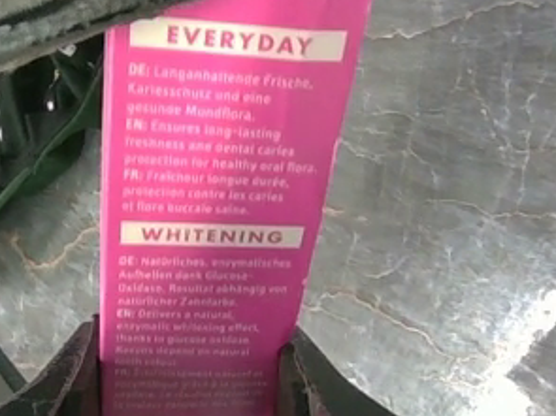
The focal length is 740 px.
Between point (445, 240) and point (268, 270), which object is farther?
point (445, 240)

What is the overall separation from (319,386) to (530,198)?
0.598ft

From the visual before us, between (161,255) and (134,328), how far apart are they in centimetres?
1.5

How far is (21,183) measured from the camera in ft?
1.28

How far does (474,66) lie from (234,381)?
7.72 inches

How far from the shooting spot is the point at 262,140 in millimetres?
102

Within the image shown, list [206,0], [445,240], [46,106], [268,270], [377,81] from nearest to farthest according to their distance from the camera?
1. [206,0]
2. [268,270]
3. [445,240]
4. [377,81]
5. [46,106]

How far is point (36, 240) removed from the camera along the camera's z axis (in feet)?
1.42

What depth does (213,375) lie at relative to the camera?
0.12 m

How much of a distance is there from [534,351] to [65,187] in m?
0.27

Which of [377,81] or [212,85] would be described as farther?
[377,81]

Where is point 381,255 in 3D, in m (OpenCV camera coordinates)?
(0.040, 0.019, 0.296)

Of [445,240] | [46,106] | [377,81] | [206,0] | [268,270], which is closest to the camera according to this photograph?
[206,0]

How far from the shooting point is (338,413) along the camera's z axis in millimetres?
96

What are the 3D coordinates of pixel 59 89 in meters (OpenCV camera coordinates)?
(-0.124, -0.067, 0.411)

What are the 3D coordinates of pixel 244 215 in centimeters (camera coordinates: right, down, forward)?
(-0.5, 0.1, 10.9)

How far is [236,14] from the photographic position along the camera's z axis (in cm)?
9.2

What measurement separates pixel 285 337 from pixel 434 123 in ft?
0.61

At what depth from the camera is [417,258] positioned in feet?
0.94

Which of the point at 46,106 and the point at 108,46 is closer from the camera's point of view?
the point at 108,46

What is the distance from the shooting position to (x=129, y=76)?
93 mm

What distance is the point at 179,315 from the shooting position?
4.60 inches

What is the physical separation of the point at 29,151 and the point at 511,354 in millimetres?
267
